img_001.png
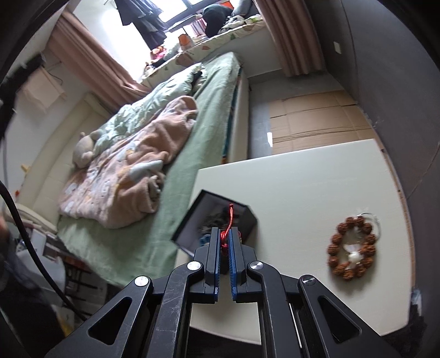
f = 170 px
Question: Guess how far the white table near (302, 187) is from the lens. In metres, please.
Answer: About 0.284 meters.

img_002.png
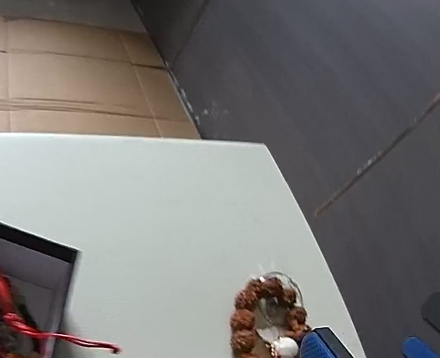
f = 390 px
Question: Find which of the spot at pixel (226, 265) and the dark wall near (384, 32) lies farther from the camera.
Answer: The dark wall near (384, 32).

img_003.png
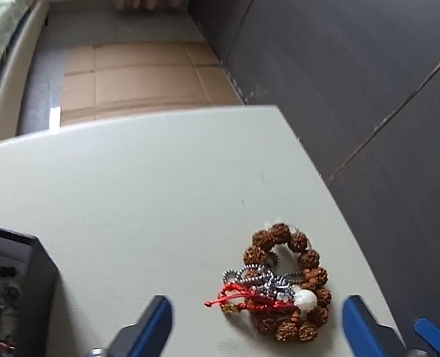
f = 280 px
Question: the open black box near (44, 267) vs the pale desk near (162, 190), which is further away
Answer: The pale desk.

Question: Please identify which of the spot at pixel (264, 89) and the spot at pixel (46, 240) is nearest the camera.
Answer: The spot at pixel (46, 240).

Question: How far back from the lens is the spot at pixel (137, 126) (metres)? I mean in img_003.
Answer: About 0.278 meters.

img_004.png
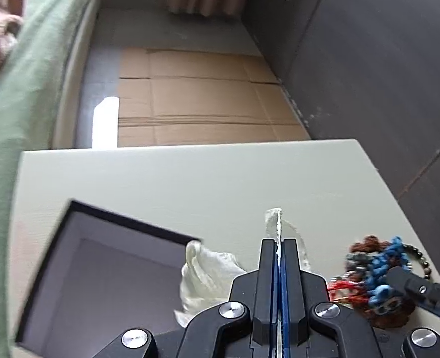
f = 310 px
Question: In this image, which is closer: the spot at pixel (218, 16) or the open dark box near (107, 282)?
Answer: The open dark box near (107, 282).

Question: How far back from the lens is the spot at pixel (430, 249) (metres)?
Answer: About 0.632 meters.

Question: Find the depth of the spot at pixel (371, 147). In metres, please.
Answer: About 0.823 meters.

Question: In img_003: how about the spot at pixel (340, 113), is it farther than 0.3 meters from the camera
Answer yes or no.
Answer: Yes.

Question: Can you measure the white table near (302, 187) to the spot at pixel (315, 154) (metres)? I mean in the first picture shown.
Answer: About 0.082 meters.

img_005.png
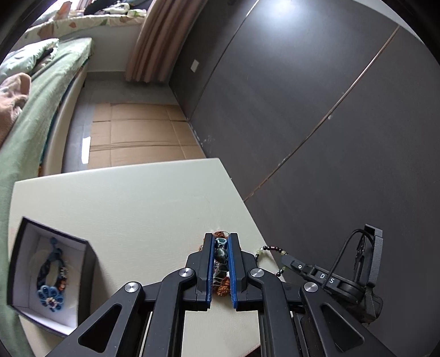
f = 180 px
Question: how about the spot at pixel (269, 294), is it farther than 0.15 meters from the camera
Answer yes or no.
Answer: No.

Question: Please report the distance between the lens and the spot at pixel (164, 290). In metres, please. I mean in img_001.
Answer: About 0.060 meters.

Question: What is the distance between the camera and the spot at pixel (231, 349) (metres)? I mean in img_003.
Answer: About 0.176 meters.

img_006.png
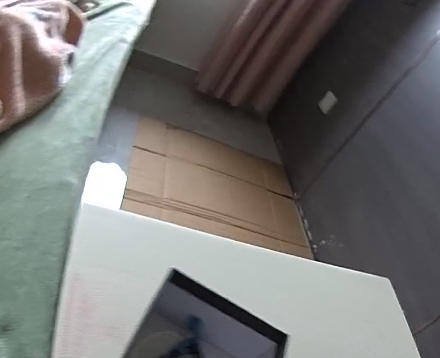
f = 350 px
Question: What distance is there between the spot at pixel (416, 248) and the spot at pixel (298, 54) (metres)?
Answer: About 1.144 meters.

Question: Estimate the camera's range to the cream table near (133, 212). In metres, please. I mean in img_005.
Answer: About 0.237 meters.

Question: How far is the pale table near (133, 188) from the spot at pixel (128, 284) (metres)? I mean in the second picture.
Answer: About 0.090 meters.

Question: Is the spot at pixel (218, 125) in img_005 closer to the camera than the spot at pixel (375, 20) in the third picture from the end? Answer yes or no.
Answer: No.

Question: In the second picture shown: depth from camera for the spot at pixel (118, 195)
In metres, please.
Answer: About 0.312 meters.

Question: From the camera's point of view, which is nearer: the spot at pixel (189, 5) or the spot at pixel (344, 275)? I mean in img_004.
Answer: The spot at pixel (344, 275).

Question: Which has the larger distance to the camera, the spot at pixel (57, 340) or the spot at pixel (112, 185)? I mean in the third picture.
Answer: The spot at pixel (112, 185).

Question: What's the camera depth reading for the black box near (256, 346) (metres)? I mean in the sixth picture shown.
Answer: About 0.251 meters.

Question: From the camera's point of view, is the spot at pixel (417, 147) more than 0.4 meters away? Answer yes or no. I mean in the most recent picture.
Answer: Yes.

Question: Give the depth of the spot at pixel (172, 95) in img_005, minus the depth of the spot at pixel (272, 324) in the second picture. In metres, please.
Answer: 1.101 meters.

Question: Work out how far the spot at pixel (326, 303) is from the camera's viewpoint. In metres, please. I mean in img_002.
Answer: About 0.359 meters.

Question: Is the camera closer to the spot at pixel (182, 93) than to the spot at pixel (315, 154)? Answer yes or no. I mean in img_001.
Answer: No.

